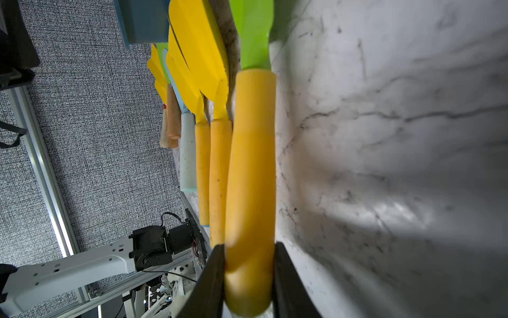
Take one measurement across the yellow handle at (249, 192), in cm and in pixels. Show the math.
Physical size ≈ 2.2 cm
Edges: (227, 192), (275, 193)
Apparent size = √((275 − 227)² + (193 − 192)²) = 48 px
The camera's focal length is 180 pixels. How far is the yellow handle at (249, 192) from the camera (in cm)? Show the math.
Distance = focal length × physical size ÷ apparent size = 180 × 2.2 ÷ 48 = 8.3 cm
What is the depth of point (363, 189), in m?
0.062
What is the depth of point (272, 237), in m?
0.080
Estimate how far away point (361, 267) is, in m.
0.069
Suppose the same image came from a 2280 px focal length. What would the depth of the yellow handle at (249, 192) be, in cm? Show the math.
Distance = focal length × physical size ÷ apparent size = 2280 × 2.2 ÷ 48 = 104.5 cm
